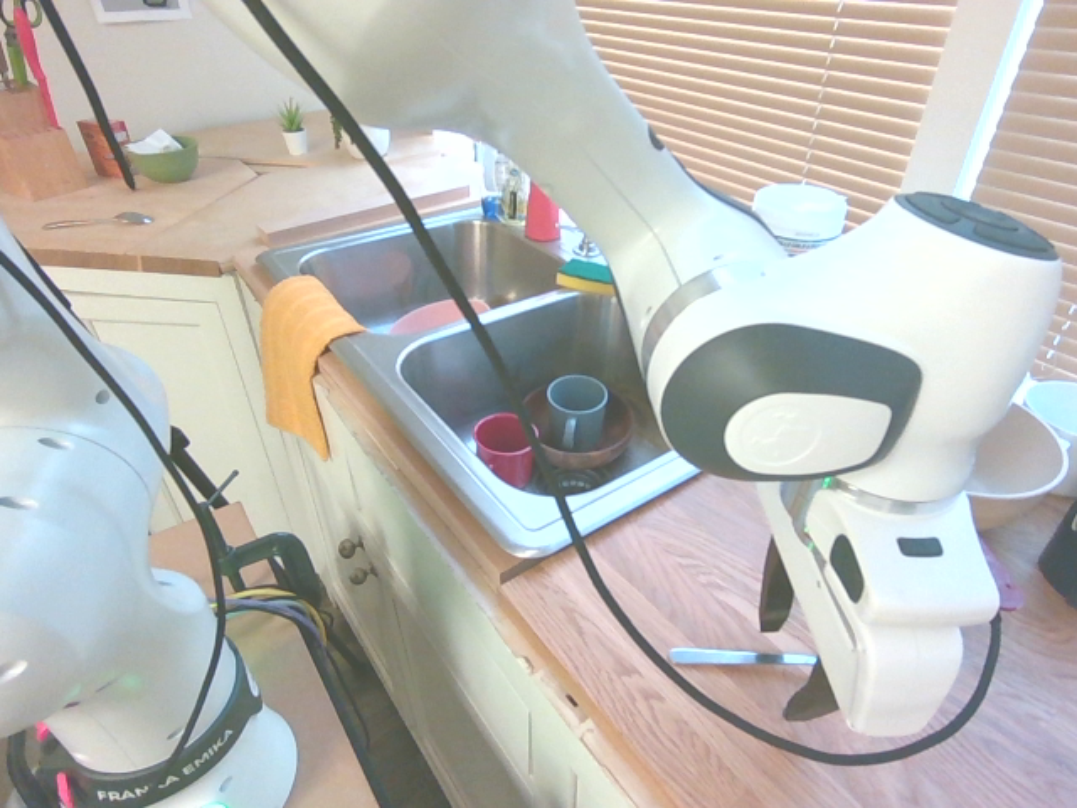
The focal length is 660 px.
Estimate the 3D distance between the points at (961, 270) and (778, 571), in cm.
28.0
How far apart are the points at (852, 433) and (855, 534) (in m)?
0.08
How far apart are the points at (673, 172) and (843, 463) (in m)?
0.17
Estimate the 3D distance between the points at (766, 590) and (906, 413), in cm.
25.6
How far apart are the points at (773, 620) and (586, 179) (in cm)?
36.9
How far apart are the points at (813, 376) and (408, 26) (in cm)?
19.3
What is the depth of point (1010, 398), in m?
0.30
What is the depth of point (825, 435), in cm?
28.2
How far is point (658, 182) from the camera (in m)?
0.35
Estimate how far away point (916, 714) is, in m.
0.34
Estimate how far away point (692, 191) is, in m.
0.36
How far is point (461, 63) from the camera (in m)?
0.21
